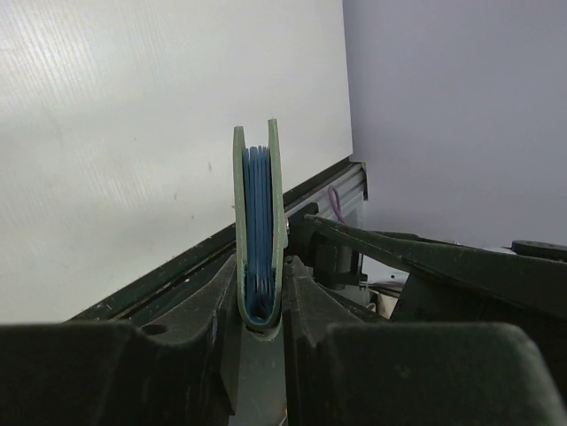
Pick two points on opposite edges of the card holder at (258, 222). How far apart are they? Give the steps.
Actual size ≈ 1.7 cm
Edge pixels: (235, 230), (287, 229)
Size in the image = √((287 - 235)² + (230 - 229)²) = 52 px
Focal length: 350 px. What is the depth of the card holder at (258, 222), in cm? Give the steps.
Depth = focal length × actual size / size in the image = 350 × 1.7 / 52 = 11.4 cm
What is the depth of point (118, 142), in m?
0.342
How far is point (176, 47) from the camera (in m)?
0.379
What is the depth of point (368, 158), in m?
0.762
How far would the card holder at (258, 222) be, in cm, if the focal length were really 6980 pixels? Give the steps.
Depth = focal length × actual size / size in the image = 6980 × 1.7 / 52 = 228.2 cm
